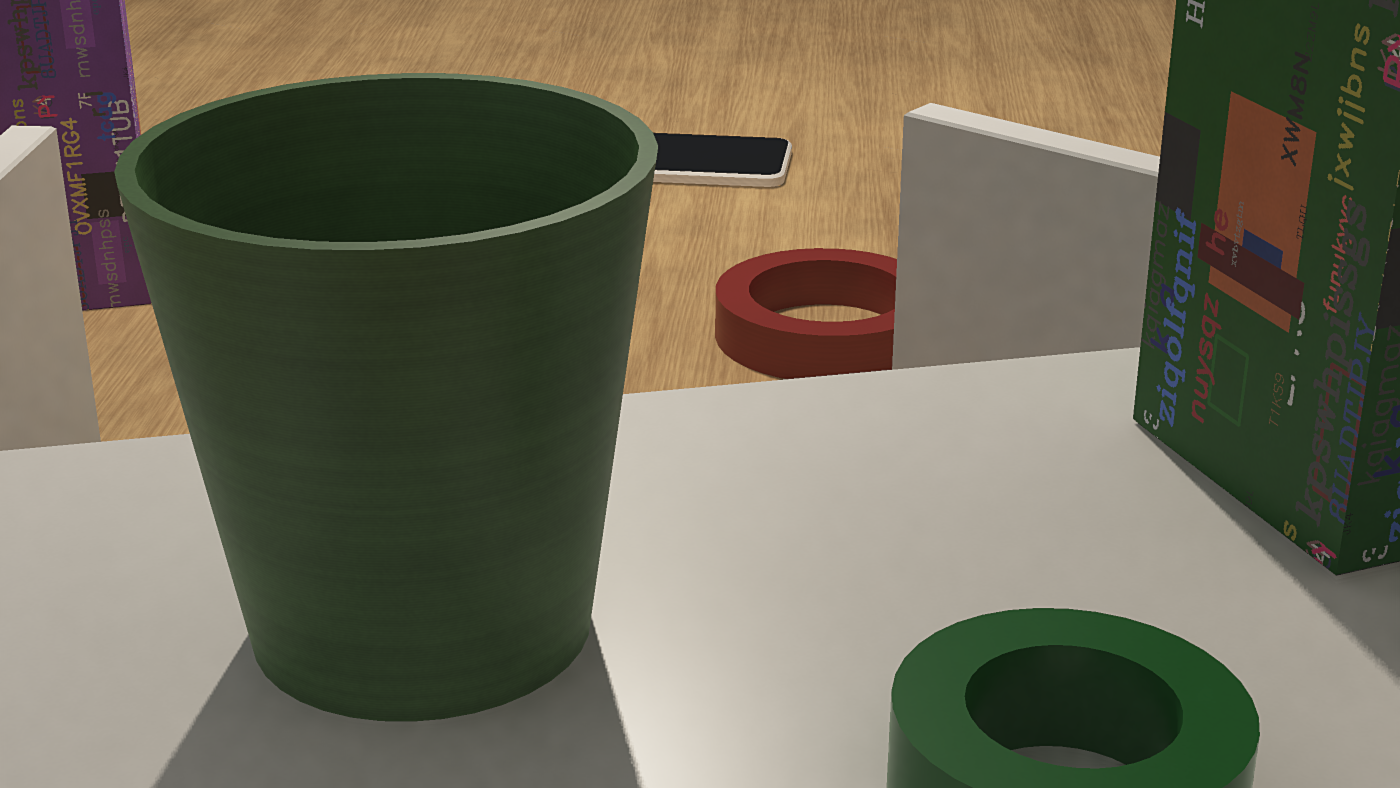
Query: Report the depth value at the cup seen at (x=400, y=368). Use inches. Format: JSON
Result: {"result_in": 11.5}
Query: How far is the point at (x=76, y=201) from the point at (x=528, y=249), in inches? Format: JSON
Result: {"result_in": 29.8}
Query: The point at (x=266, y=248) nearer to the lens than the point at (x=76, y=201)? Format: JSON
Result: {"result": true}
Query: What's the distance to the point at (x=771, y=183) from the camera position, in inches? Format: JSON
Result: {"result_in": 46.2}
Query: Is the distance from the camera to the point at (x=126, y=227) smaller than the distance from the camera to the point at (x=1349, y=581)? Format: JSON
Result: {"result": false}
